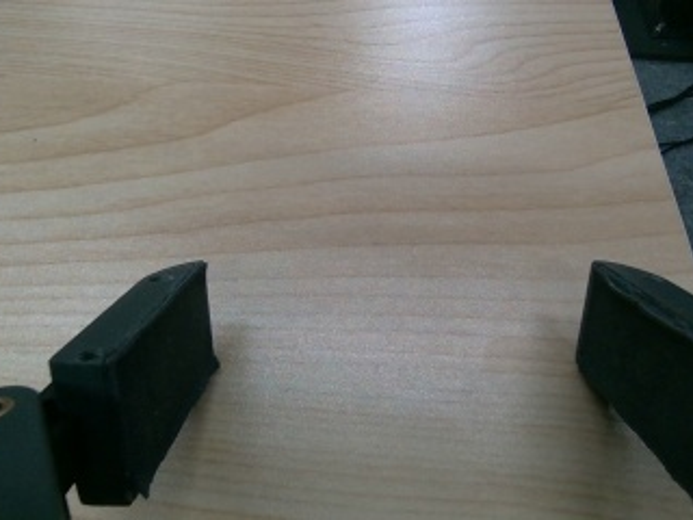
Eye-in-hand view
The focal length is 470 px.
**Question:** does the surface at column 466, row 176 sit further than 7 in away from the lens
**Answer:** No.

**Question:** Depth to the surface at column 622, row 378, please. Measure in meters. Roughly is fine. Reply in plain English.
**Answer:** The camera is separated from the surface at column 622, row 378 by 0.08 m.

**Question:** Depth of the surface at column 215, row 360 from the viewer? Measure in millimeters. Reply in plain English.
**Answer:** The distance between the lens and the surface at column 215, row 360 is 102 mm.

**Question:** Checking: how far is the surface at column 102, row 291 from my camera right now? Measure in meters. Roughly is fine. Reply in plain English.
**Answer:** The surface at column 102, row 291 is at a depth of 0.11 m.

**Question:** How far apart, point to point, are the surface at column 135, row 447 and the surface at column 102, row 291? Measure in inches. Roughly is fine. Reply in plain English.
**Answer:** The distance from the surface at column 135, row 447 to the surface at column 102, row 291 is 2 in.

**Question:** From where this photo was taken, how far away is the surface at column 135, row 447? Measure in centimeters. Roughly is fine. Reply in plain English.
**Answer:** In this image, the depth of the surface at column 135, row 447 is roughly 6 cm.

